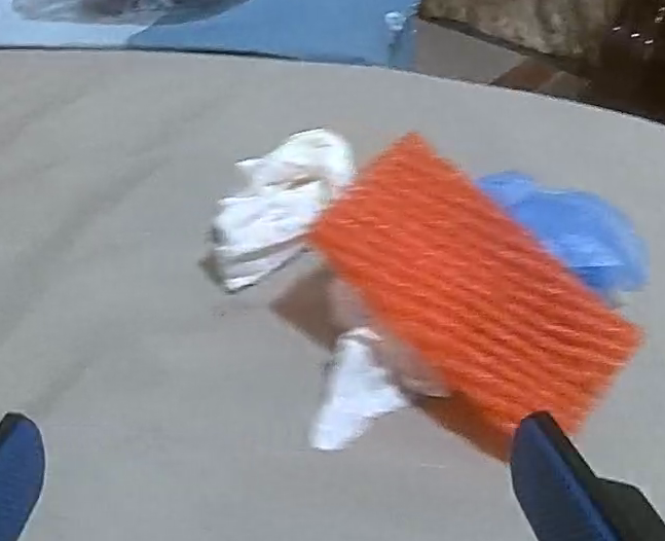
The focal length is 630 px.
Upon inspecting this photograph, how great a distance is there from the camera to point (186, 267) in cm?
29.1

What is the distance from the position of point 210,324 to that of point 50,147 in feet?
0.611

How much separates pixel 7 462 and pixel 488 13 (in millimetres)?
2271

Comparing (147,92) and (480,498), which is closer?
(480,498)

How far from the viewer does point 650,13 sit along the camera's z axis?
111.4 cm

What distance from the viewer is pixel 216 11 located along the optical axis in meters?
0.568

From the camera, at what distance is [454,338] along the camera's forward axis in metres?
0.230

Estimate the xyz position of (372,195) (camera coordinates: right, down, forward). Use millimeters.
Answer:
(16, -29, 244)

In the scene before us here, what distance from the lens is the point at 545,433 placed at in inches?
4.12

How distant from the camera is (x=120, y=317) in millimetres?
263

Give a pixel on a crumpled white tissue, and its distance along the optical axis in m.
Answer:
(285,209), 0.287 m

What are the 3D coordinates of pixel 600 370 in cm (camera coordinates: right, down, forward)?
(10.4, 3.9, 22.8)

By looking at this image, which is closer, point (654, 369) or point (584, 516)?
point (584, 516)

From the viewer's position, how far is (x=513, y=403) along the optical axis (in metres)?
0.224

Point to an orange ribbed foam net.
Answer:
[470, 281]

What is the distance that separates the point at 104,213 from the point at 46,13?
0.372 meters

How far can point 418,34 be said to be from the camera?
2056 millimetres

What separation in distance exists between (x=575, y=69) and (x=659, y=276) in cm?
186.7

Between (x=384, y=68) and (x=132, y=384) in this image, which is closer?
(x=132, y=384)

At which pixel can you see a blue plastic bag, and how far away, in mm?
[583,229], 256 mm
